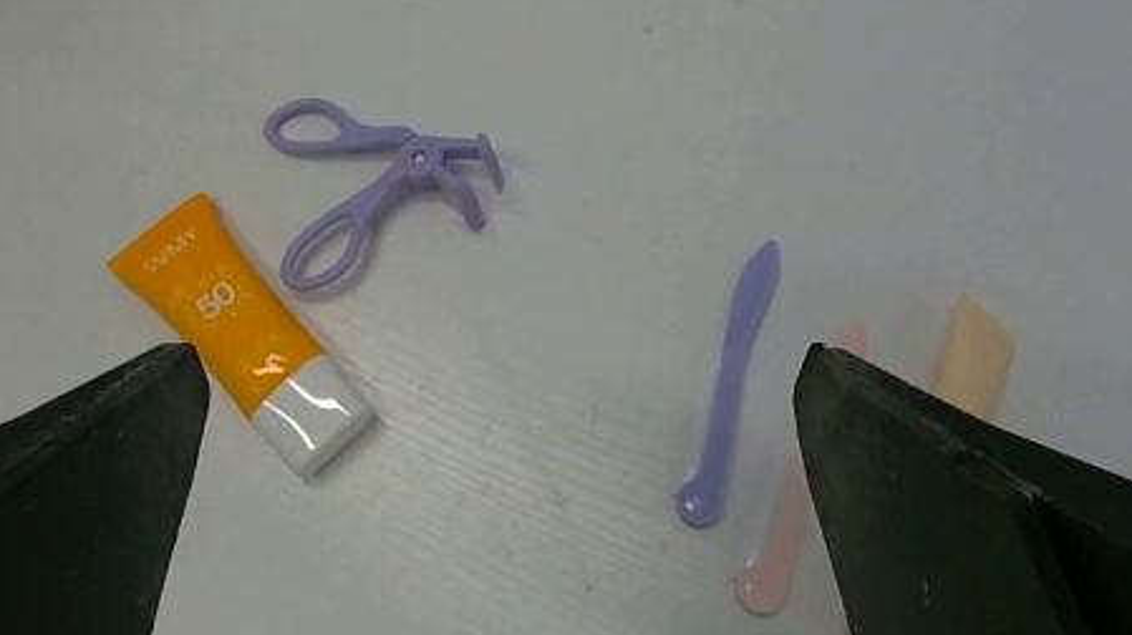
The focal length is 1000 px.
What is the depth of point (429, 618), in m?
0.322
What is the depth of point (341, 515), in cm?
33.8
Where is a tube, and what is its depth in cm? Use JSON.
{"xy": [185, 268], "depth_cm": 36.5}
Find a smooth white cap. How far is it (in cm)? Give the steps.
Position in the image: (313, 414)
Endpoints: (277, 449), (349, 382)
Apparent size = sqrt((349 - 277)^2 + (449 - 382)^2) = 98 px
Real size ≈ 3.3 cm
Depth = focal length * real size / apparent size = 1000 * 3.3 / 98 = 33.7 cm
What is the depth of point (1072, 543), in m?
0.076
